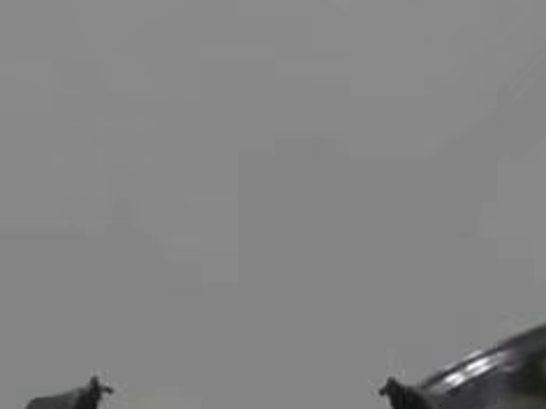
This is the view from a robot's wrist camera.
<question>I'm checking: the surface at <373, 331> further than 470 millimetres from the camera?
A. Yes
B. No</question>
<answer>A. Yes</answer>
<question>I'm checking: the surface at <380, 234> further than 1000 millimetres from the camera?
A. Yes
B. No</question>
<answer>B. No</answer>
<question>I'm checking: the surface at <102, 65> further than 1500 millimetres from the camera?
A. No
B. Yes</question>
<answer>A. No</answer>
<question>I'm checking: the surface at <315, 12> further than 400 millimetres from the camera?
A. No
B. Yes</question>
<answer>B. Yes</answer>
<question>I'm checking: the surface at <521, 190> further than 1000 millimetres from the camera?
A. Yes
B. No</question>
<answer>B. No</answer>
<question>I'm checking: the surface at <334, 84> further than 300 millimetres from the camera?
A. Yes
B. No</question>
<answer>A. Yes</answer>
